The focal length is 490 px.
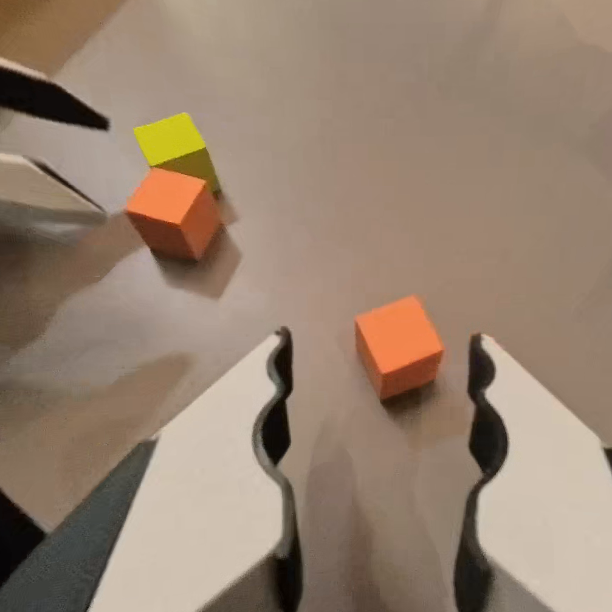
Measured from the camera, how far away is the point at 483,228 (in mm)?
230

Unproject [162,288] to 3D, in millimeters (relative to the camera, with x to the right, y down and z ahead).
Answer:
(-60, -5, 230)

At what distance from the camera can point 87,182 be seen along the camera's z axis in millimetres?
271

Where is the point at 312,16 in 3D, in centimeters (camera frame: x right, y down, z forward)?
(0.9, -17.1, 33.2)

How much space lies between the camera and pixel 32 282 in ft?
0.79

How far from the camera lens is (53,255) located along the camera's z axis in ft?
0.81

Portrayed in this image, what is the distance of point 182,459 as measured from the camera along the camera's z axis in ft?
0.29

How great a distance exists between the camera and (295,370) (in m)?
0.20

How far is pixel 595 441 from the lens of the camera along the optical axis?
0.08 meters

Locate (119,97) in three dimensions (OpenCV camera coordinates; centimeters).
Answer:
(-9.5, -10.7, 30.4)

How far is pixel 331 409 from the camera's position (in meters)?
0.19

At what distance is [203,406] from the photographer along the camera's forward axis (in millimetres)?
103
